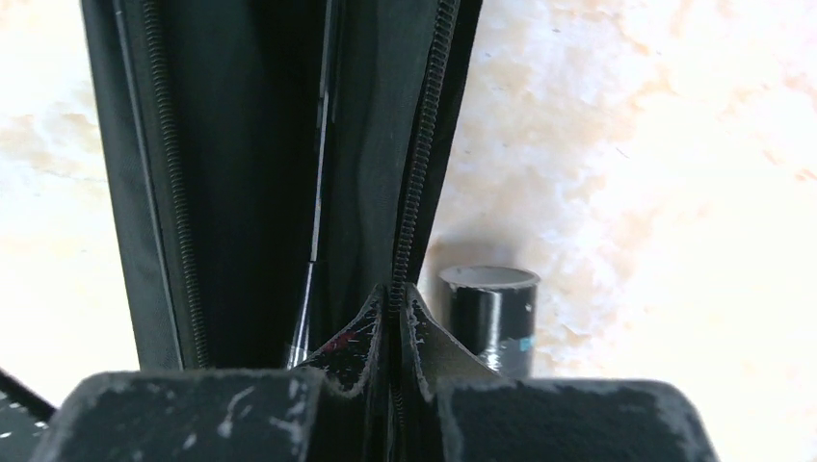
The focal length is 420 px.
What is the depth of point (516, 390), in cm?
3.3
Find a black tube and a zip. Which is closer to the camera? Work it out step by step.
Black tube: pixel (488, 315), depth ~ 26.3 cm
Zip: pixel (148, 82), depth ~ 13.9 cm
Depths: 13.9 < 26.3
Closer: zip
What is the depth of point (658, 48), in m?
0.312
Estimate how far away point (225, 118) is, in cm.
16.5
